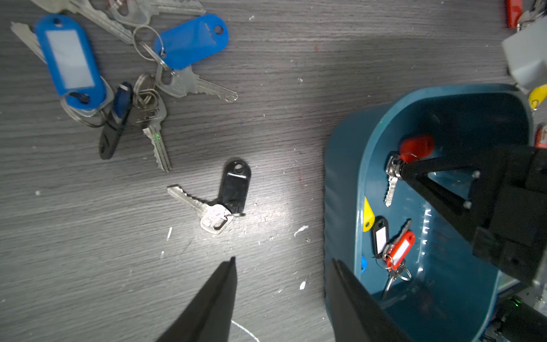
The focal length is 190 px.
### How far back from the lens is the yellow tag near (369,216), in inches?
Approx. 8 inches

